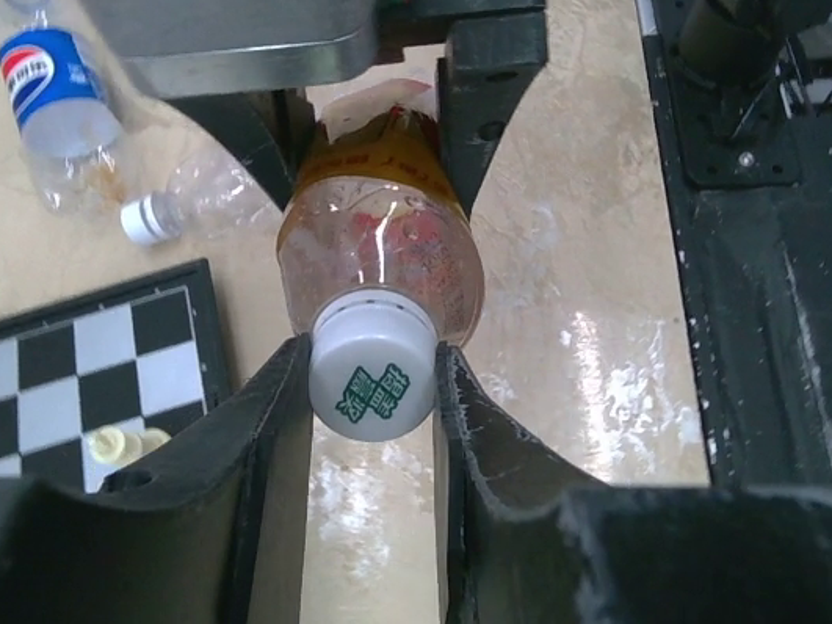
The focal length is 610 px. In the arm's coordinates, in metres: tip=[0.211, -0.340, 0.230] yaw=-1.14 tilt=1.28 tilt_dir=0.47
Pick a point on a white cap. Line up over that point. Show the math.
White cap: at (373, 336)
Going straight down, the gripper lands at: (372, 356)
Offset right in the picture ≈ 0.004 m
Offset up in the picture ≈ -0.002 m
Picture right, in the arm's axes = (cos(yaw), sin(yaw)) = (cos(-1.14), sin(-1.14)) = (0.418, -0.909)
Picture up, in the arm's axes = (-sin(yaw), cos(yaw)) = (0.909, 0.418)
Move = offset right × picture right + offset up × picture up = 0.004 × (0.418, -0.909) + (-0.002) × (0.909, 0.418) = (0.000, -0.004) m
Target = tip + move = (0.211, -0.340) + (0.000, -0.004) = (0.211, -0.344) m
Distance to move = √(0.000² + (-0.004)²) = 0.004 m
Lined up already (within 0.02 m)? 0.004 < 0.02, so yes
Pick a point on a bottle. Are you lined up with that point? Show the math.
Bottle: at (80, 160)
Going straight down, the gripper lands at: (372, 356)
Offset right in the picture ≈ -0.223 m
Offset up in the picture ≈ 0.184 m
Picture right, in the arm's axes = (cos(yaw), sin(yaw)) = (cos(-1.14), sin(-1.14)) = (0.418, -0.909)
Picture up, in the arm's axes = (-sin(yaw), cos(yaw)) = (0.909, 0.418)
Move = offset right × picture right + offset up × picture up = -0.223 × (0.418, -0.909) + 0.184 × (0.909, 0.418) = (0.074, 0.280) m
Target = tip + move = (0.211, -0.340) + (0.074, 0.280) = (0.285, -0.060) m
Distance to move = √(0.074² + 0.280²) = 0.290 m
Lined up (within 0.02 m)? 0.290 ≥ 0.02, so no
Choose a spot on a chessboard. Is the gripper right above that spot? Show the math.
Chessboard: at (5, 399)
Going straight down, the gripper lands at: (372, 356)
Offset right in the picture ≈ -0.245 m
Offset up in the picture ≈ 0.032 m, ignoring height (the point only appears below the landing spot because of the viewpoint)
Picture right, in the arm's axes = (cos(yaw), sin(yaw)) = (cos(-1.14), sin(-1.14)) = (0.418, -0.909)
Picture up, in the arm's axes = (-sin(yaw), cos(yaw)) = (0.909, 0.418)
Move = offset right × picture right + offset up × picture up = -0.245 × (0.418, -0.909) + 0.032 × (0.909, 0.418) = (-0.073, 0.236) m
Target = tip + move = (0.211, -0.340) + (-0.073, 0.236) = (0.138, -0.104) m
Distance to move = √((-0.073)² + 0.236²) = 0.247 m
Lined up (within 0.02 m)? 0.247 ≥ 0.02, so no
